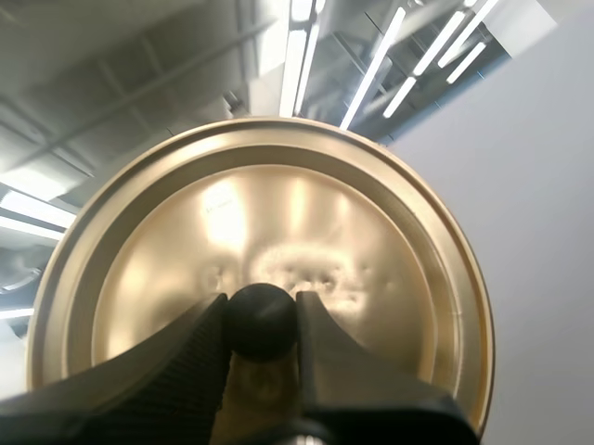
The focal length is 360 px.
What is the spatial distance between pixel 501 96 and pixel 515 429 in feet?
1.342

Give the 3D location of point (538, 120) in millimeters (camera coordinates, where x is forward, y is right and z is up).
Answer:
(470, 309, 133)

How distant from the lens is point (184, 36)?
2170 mm

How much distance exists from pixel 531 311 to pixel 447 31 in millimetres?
3934

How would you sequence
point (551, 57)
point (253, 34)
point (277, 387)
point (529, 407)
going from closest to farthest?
point (277, 387) → point (529, 407) → point (551, 57) → point (253, 34)

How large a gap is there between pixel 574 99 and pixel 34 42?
7.359 ft

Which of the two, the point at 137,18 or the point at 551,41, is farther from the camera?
the point at 137,18

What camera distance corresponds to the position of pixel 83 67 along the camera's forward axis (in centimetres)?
201.0

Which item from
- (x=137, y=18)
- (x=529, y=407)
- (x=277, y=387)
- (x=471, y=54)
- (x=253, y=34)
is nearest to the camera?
(x=277, y=387)

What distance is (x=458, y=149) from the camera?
1.468 ft

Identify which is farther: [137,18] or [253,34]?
[253,34]

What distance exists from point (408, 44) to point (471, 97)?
142.91 inches

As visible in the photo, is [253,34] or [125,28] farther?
[253,34]

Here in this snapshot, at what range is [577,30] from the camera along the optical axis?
0.496 meters

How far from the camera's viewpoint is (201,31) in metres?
2.200

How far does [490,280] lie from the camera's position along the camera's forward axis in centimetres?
43.3

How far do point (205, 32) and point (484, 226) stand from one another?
7.504 feet

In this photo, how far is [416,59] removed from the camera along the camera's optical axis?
3689 mm

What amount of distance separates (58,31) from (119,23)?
0.289 m

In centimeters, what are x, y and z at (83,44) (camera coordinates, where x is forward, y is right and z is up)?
(189.7, -117.2, 94.0)

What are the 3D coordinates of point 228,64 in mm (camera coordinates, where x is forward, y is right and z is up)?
(2543, -530, 1114)

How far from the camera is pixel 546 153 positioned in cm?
46.6

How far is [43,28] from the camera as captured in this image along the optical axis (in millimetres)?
1724
